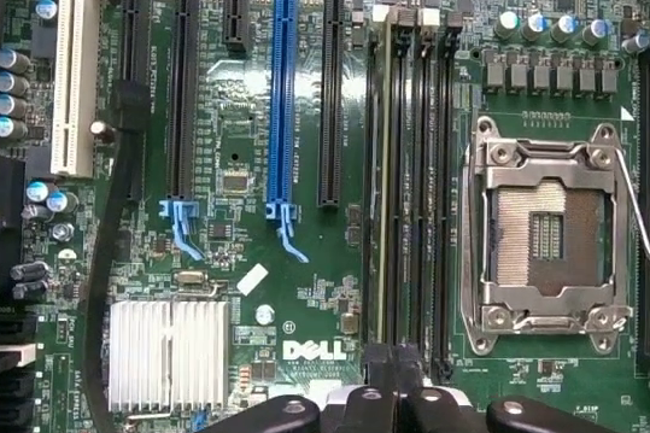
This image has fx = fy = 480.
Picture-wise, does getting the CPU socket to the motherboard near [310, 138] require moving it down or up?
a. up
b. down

a.

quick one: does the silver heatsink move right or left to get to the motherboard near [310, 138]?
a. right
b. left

a.

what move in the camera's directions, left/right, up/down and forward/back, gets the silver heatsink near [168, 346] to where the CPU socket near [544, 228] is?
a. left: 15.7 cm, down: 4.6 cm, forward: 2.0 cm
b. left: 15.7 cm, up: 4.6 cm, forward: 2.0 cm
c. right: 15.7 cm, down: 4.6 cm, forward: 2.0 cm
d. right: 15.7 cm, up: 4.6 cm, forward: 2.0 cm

d.

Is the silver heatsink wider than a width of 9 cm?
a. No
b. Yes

a.

